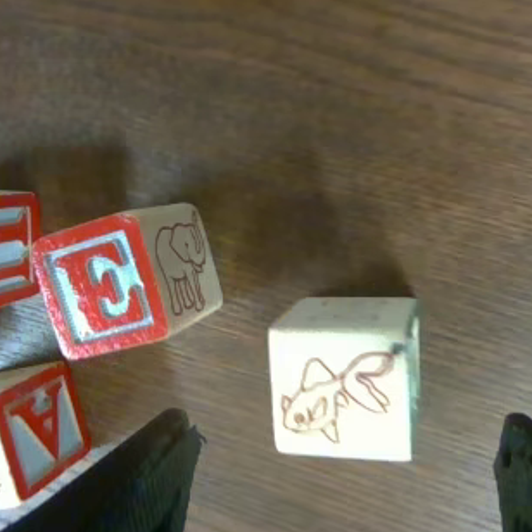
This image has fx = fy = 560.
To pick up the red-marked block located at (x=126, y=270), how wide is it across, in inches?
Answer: That'd be about 1.6 inches.
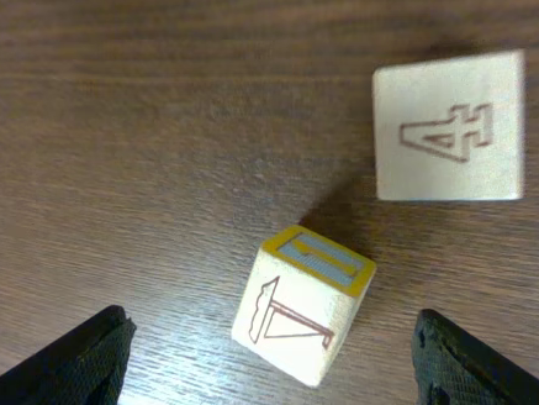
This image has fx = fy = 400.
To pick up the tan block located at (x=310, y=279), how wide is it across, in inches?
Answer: That'd be about 1.2 inches.
